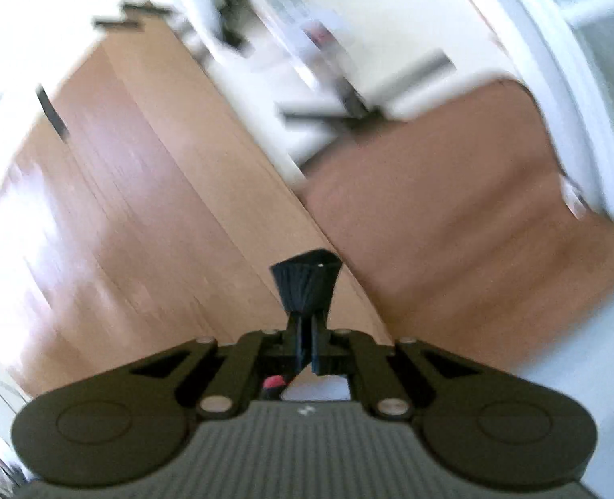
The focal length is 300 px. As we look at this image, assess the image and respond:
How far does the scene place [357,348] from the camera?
87mm

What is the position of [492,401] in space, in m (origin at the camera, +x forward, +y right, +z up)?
(0.051, 0.042, -0.034)

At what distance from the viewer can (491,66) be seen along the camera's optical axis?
0.252 metres

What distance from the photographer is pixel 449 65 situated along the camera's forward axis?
262mm

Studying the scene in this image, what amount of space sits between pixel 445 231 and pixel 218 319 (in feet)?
1.015

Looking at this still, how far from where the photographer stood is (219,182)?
0.330 meters

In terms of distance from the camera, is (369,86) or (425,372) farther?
(369,86)

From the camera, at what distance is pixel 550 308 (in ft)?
0.821

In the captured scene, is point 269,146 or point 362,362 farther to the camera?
point 269,146

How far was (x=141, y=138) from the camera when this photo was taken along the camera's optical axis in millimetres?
318

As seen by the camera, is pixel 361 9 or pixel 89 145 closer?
pixel 361 9

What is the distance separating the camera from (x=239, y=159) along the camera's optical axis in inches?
12.60

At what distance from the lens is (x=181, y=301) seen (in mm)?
382

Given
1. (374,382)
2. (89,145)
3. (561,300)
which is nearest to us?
(374,382)

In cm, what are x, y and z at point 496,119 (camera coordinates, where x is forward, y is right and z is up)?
(26.9, 21.5, 15.2)

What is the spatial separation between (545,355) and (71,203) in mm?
633

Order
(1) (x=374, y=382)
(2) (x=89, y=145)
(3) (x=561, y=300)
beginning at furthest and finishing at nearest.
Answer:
(2) (x=89, y=145) > (3) (x=561, y=300) > (1) (x=374, y=382)

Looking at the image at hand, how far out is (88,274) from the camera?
379mm

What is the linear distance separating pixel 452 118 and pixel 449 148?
1.42 inches

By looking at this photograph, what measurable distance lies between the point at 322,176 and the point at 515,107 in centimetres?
25.1

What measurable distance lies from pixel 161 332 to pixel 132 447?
41.5cm

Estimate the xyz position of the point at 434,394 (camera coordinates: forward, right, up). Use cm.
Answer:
(6.0, 3.0, -3.4)

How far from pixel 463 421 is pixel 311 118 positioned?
0.316 metres
